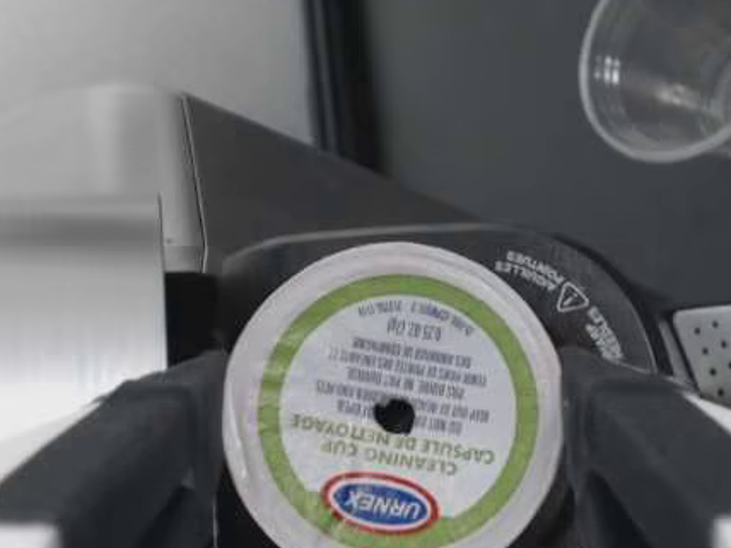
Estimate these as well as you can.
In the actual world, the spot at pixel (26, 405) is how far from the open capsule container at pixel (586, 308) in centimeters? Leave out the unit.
9.7

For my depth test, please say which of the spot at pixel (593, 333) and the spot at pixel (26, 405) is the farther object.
spot at pixel (593, 333)

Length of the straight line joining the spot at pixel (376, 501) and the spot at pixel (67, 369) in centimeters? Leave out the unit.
6.2

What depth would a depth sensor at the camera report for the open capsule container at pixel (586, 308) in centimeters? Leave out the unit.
19.7

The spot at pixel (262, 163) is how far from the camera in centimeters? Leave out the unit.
30.0

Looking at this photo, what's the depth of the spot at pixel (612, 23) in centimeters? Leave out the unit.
43.6

